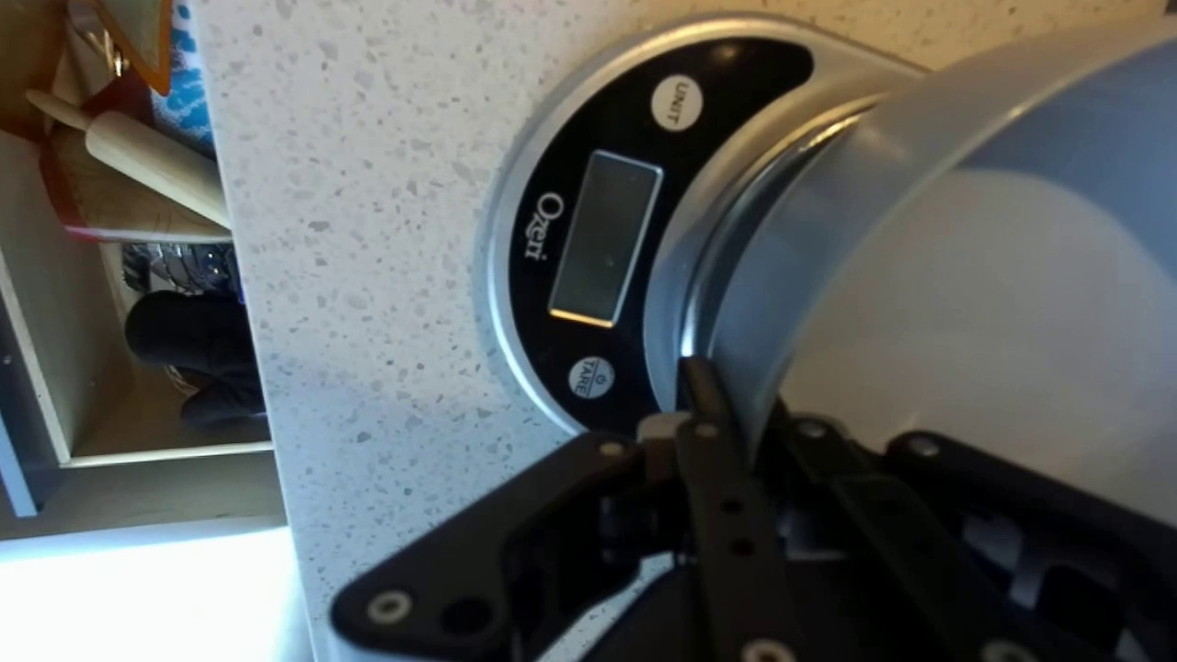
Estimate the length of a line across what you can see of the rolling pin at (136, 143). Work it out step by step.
Physical span: about 5.9 cm
Opposite edges: (122, 172), (146, 126)
Span in pixels = sqrt((146 - 122)^2 + (172 - 126)^2) = 52 px
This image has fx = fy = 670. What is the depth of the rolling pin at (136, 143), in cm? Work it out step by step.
Depth = focal length * physical span / span in pixels = 670 * 5.9 / 52 = 76.0 cm
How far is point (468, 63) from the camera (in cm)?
20.0
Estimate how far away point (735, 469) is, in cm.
11.1
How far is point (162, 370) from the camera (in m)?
0.936
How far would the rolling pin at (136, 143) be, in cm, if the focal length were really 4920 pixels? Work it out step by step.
Depth = focal length * physical span / span in pixels = 4920 * 5.9 / 52 = 558.2 cm
